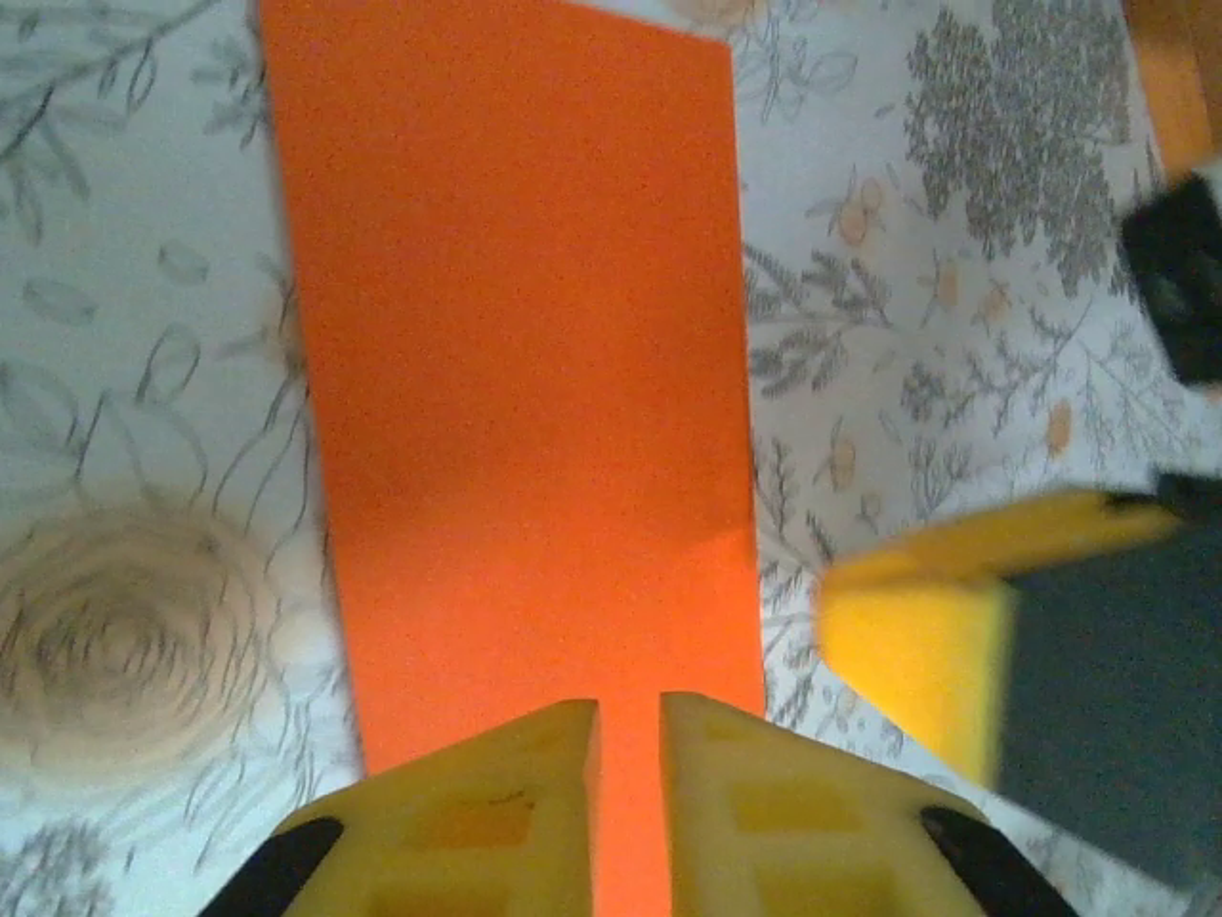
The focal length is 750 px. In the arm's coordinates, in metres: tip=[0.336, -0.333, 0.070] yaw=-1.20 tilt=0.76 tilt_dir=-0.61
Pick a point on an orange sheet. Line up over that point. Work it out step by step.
Orange sheet: at (510, 182)
Where the gripper would land: (453, 640)
Offset right in the image ~ 0.012 m
Offset up in the image ~ 0.082 m
Image right, in the arm's axes = (cos(yaw), sin(yaw)) = (cos(-1.20), sin(-1.20)) = (0.362, -0.932)
Image up, in the arm's axes = (-sin(yaw), cos(yaw)) = (0.932, 0.362)
Move = offset right * image right + offset up * image up = 0.012 * (0.362, -0.932) + 0.082 * (0.932, 0.362) = (0.081, 0.018) m
Target = tip + move = (0.336, -0.333) + (0.081, 0.018) = (0.417, -0.315) m
Distance to move = sqrt(0.081**2 + 0.018**2) = 0.083 m
Lined up to begin with (within 0.02 m)? 0.083 >= 0.02, so no
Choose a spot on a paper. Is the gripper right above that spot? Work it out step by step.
Paper: at (138, 237)
Where the gripper would land: (453, 640)
Offset right in the image ~ -0.046 m
Offset up in the image ~ 0.065 m
Image right, in the arm's axes = (cos(yaw), sin(yaw)) = (cos(-1.20), sin(-1.20)) = (0.362, -0.932)
Image up, in the arm's axes = (-sin(yaw), cos(yaw)) = (0.932, 0.362)
Move = offset right * image right + offset up * image up = -0.046 * (0.362, -0.932) + 0.065 * (0.932, 0.362) = (0.044, 0.066) m
Target = tip + move = (0.336, -0.333) + (0.044, 0.066) = (0.380, -0.267) m
Distance to move = sqrt(0.044**2 + 0.066**2) = 0.079 m
Lined up (within 0.02 m)? 0.079 >= 0.02, so no
